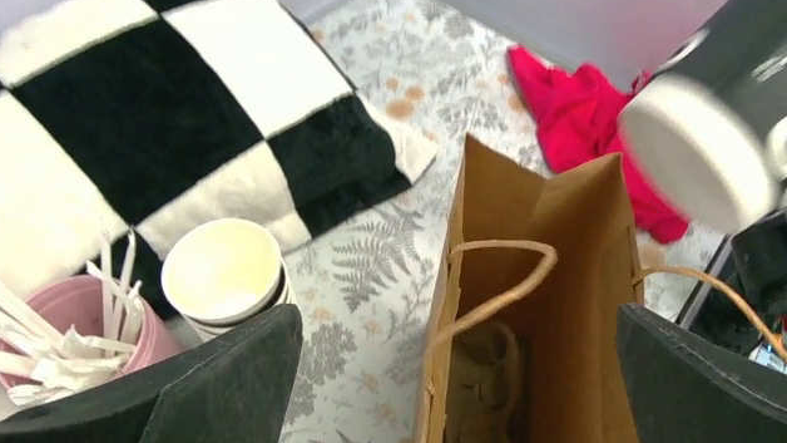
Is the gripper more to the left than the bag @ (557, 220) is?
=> yes
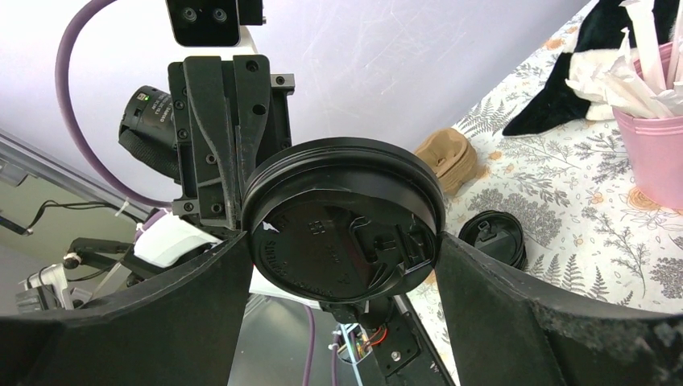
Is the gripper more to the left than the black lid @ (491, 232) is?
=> yes
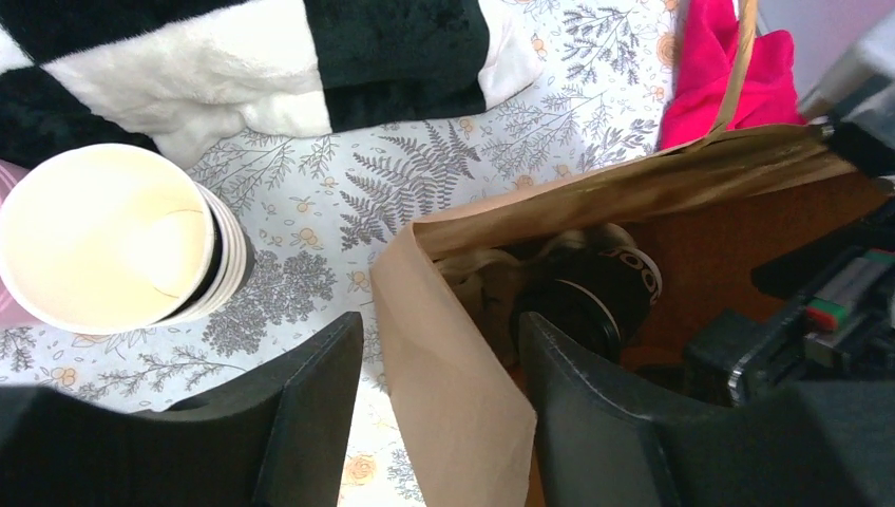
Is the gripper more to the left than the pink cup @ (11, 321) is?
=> no
